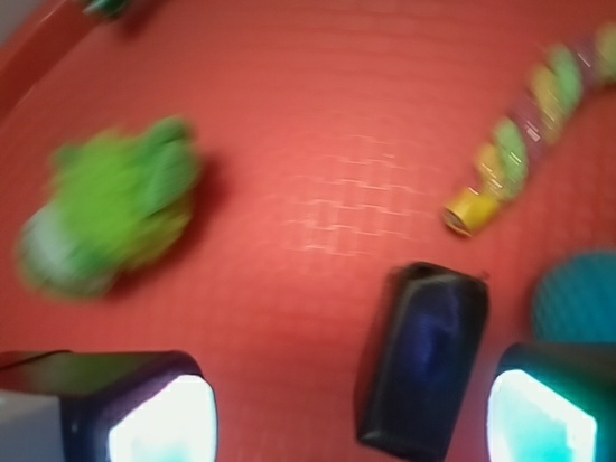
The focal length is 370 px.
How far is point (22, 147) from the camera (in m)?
0.153
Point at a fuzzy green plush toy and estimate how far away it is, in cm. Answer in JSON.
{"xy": [118, 208], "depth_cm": 11.0}
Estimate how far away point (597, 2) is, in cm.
12.7
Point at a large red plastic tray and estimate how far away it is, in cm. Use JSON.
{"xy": [342, 94], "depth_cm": 13.6}
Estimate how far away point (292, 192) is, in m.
0.136
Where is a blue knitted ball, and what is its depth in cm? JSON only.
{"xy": [608, 295], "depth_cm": 9.2}
